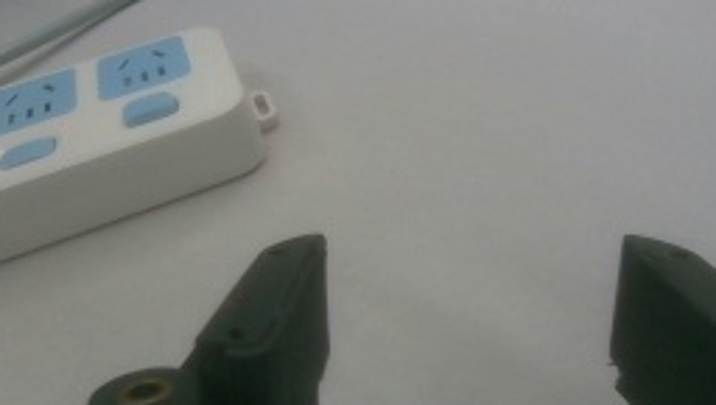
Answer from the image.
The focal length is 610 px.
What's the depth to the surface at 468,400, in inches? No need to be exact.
Roughly 6in
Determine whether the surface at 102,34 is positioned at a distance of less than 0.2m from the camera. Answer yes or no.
No
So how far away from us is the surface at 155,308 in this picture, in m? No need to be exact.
Roughly 0.20m
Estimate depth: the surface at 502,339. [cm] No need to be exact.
Roughly 16cm
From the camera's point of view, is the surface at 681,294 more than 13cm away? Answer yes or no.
No
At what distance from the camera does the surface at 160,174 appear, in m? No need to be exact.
Roughly 0.22m
